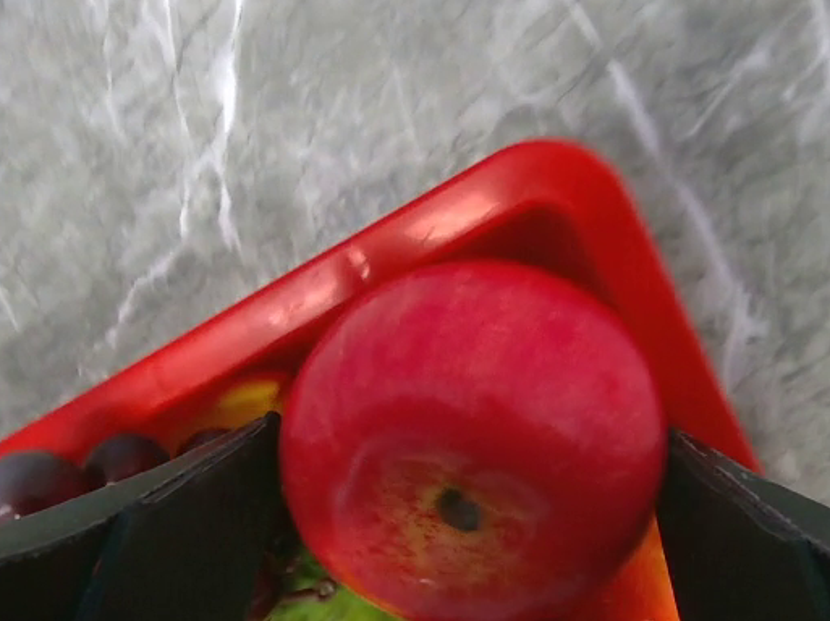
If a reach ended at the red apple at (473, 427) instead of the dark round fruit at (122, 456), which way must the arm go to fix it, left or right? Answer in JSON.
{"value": "left"}
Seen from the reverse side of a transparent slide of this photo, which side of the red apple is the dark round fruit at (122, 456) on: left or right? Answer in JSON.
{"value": "right"}
